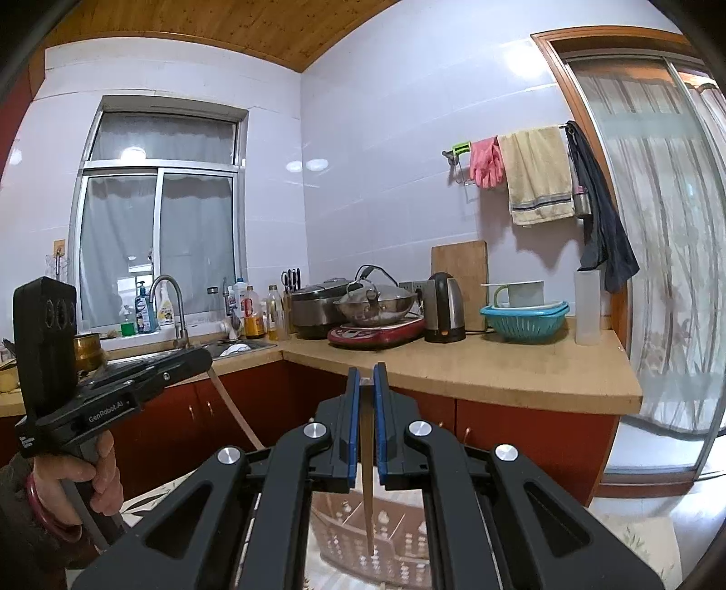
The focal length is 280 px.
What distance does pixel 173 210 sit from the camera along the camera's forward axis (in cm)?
132.3

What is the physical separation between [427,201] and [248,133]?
1.282 metres

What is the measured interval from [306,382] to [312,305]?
1.116 ft

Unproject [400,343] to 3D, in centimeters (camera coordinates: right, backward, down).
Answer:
(11.7, -93.9, 12.7)

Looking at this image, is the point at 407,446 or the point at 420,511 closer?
the point at 407,446

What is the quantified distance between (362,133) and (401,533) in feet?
5.497

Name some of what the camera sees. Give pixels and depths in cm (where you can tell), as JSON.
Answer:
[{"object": "sink", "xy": [236, 350], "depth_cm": 103.6}, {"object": "teal colander", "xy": [524, 320], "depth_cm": 69.6}, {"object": "sliding glass door", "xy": [658, 272]}, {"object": "kettle", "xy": [447, 309], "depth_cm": 86.6}, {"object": "wooden kitchen counter", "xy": [499, 372], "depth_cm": 55.0}, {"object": "hob", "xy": [378, 335], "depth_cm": 89.0}]

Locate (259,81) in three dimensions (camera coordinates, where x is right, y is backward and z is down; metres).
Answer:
(-0.797, -1.461, -1.682)

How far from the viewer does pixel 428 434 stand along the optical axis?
7.5cm

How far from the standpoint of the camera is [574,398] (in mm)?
368

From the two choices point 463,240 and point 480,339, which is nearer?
point 480,339

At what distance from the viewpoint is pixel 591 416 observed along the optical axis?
13.92 inches

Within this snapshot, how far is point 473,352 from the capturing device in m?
0.736

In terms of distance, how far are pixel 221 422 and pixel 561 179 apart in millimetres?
1450

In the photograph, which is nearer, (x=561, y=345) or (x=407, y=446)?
(x=407, y=446)

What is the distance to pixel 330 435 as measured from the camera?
0.078 metres

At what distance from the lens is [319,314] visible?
115.9 centimetres

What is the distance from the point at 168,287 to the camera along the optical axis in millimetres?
1206
